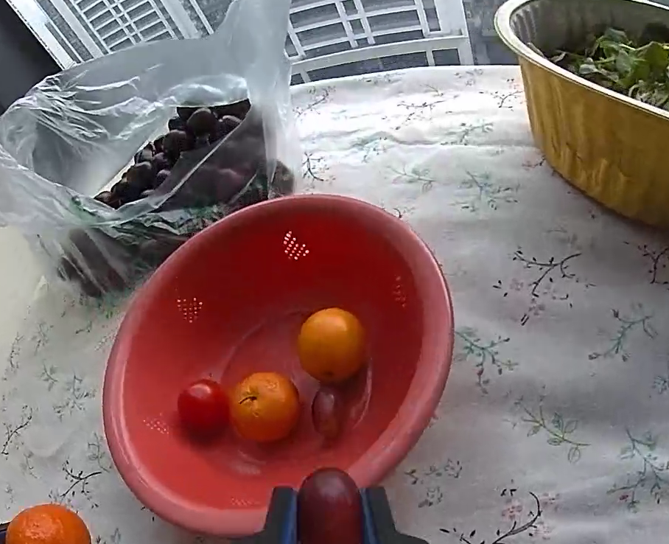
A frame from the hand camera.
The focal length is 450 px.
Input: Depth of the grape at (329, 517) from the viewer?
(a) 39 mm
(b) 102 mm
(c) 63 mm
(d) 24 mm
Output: (b) 102 mm
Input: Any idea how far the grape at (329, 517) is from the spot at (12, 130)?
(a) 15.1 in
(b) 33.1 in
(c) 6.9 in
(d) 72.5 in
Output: (a) 15.1 in
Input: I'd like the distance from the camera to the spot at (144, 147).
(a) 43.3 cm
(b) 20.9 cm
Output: (a) 43.3 cm
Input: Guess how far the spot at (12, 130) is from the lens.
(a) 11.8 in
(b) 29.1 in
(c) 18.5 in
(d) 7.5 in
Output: (a) 11.8 in
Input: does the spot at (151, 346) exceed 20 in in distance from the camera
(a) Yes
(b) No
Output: (b) No
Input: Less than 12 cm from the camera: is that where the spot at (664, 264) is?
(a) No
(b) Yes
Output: (a) No
